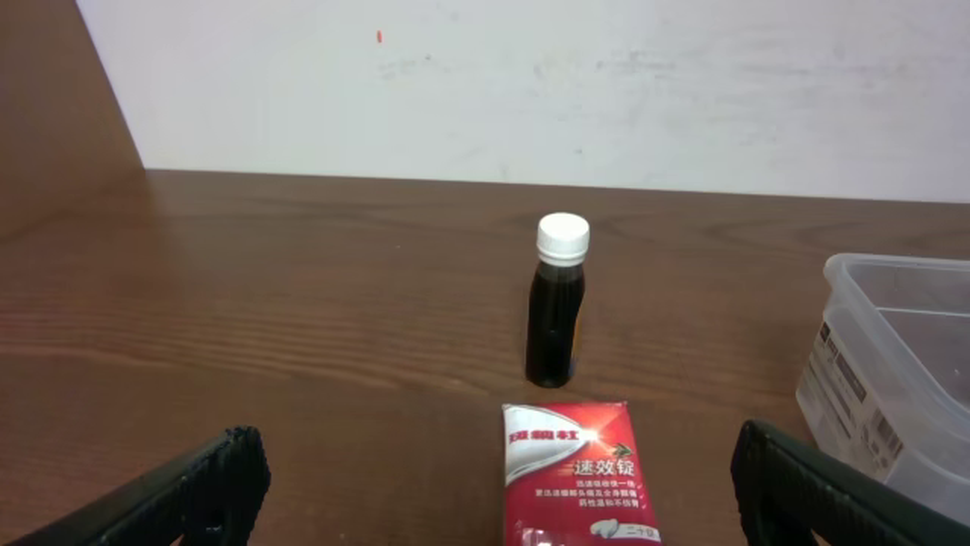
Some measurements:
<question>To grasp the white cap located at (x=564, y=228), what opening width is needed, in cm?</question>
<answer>My estimate is 2.9 centimeters.</answer>
